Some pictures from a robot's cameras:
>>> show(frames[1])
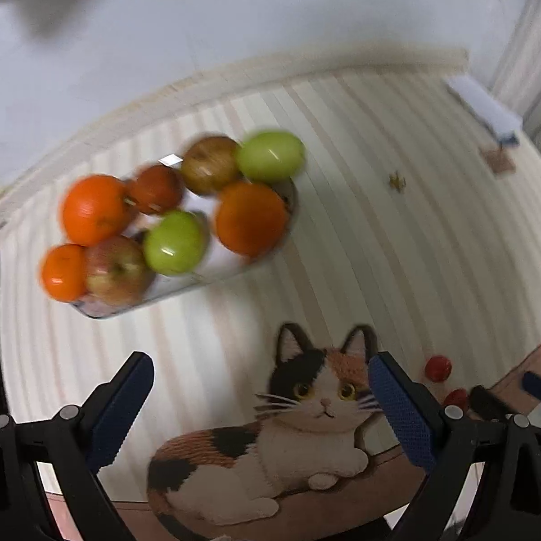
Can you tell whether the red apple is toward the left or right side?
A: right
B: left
B
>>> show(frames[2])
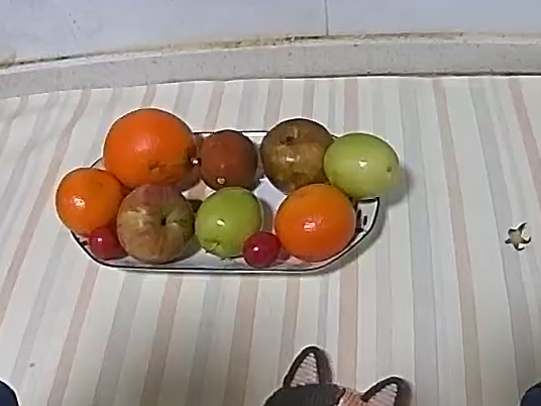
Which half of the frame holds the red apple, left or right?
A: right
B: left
B
